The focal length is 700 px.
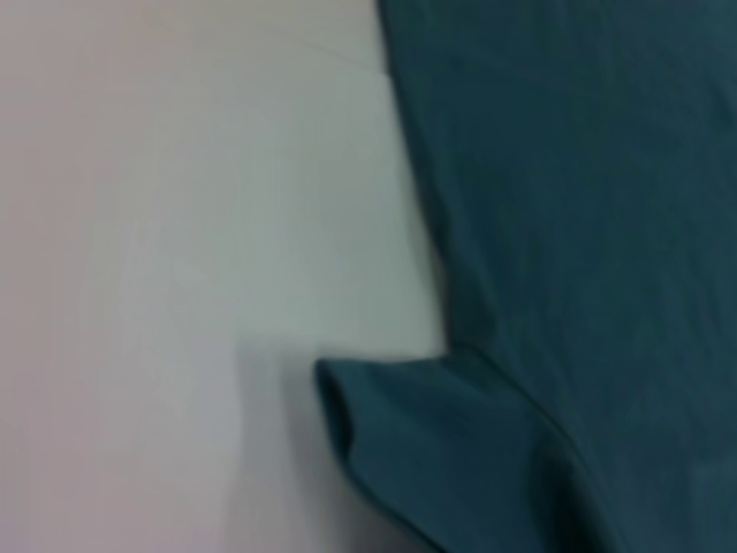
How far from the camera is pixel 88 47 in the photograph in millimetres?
258

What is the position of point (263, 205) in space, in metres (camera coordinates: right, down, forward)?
(-0.036, -0.028, 0.262)

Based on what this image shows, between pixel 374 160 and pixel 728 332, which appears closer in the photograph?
pixel 374 160

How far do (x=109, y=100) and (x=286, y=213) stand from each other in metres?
0.073

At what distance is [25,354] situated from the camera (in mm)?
195

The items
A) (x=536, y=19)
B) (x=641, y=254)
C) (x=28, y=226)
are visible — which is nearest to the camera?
(x=28, y=226)

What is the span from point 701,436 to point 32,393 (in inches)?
10.75

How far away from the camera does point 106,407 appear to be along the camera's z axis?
0.198 metres

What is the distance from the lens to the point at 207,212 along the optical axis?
248mm

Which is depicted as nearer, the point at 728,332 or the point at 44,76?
the point at 44,76

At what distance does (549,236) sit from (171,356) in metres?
0.197

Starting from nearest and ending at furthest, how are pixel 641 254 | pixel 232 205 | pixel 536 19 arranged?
pixel 232 205 → pixel 641 254 → pixel 536 19

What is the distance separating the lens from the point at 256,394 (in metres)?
0.223

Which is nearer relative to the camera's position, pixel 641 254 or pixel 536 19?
pixel 641 254

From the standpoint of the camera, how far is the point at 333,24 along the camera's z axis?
0.338 meters

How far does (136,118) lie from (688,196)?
0.327 meters

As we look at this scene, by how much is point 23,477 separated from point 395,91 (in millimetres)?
235

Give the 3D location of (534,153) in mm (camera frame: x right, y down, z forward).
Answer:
(91, -67, 368)

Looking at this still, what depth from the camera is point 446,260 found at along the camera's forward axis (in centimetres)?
29.4

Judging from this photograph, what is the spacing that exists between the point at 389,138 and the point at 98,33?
0.126 m

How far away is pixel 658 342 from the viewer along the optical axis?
1.105 feet

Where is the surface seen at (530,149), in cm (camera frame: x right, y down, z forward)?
(8.9, -6.9, 36.8)

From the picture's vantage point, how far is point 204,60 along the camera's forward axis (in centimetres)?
28.4
